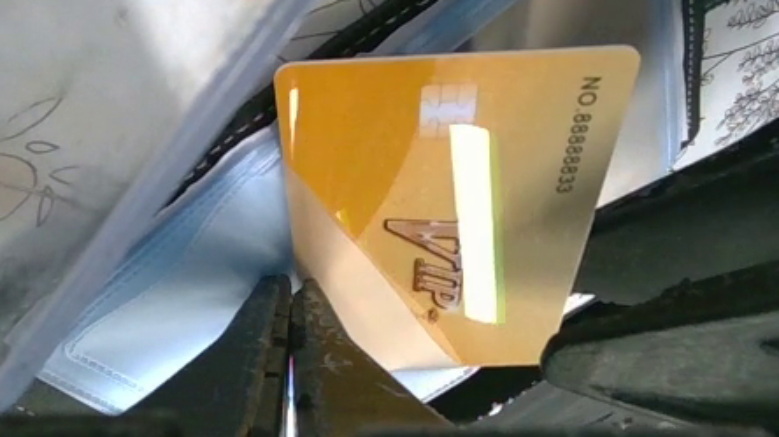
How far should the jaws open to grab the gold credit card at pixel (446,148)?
5.7 cm
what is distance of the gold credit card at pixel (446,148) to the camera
13.0 cm
